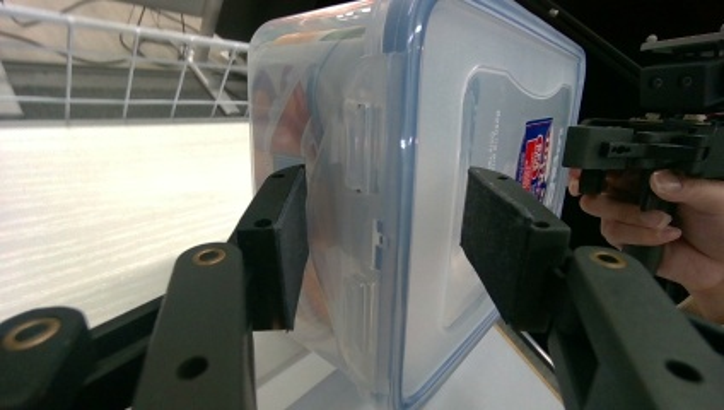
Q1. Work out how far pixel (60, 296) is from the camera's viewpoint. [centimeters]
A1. ~30.2 centimeters

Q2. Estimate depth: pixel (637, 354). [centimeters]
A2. ~5.0 centimeters

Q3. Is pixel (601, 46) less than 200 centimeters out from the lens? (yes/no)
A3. yes

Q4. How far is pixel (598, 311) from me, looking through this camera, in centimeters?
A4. ~6.0 centimeters

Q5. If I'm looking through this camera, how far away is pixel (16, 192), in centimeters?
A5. ~34.3 centimeters

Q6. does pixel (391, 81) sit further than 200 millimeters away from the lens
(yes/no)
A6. no

